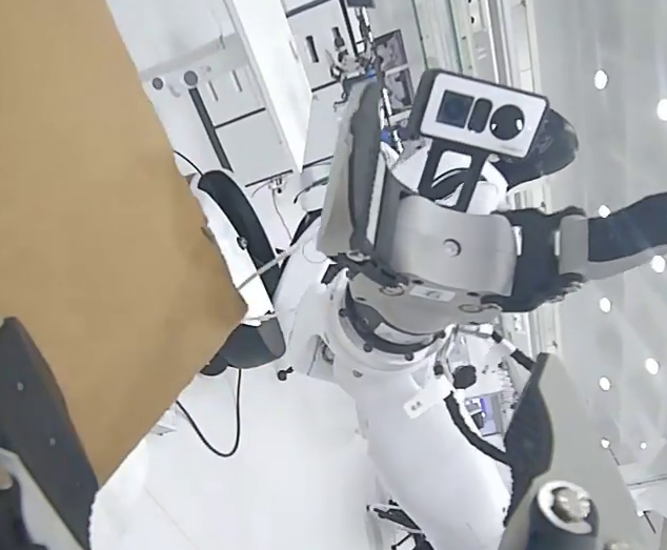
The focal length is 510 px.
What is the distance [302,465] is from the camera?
2.819 meters

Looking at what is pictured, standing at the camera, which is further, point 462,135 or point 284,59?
point 284,59

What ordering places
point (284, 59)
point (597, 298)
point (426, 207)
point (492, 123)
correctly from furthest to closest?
point (597, 298), point (284, 59), point (492, 123), point (426, 207)

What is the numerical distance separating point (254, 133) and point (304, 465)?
1.909 metres

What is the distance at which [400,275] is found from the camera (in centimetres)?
22.3

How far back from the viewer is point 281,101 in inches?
53.66

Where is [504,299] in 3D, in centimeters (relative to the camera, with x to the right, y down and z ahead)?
(7.5, 1.1, 22.9)

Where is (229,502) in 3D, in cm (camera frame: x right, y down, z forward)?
(-40.5, 90.1, 188.1)

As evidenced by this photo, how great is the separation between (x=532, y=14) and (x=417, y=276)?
8.483 metres

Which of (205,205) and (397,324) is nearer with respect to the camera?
(397,324)

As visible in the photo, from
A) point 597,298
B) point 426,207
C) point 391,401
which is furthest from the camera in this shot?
point 597,298

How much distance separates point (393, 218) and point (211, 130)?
2757mm

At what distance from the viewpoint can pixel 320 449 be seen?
10.562 feet

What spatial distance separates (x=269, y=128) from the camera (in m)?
2.792

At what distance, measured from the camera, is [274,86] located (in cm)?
131.3

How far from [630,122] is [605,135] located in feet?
1.179

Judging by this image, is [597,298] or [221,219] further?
[597,298]

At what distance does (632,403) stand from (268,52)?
7687 mm

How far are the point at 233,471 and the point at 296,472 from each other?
808 millimetres

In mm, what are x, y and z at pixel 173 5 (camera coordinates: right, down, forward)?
(-884, -1484, 2814)

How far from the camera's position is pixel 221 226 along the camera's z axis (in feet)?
5.584

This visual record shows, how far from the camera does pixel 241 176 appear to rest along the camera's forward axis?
282.8 centimetres

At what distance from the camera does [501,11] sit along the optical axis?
7481 mm
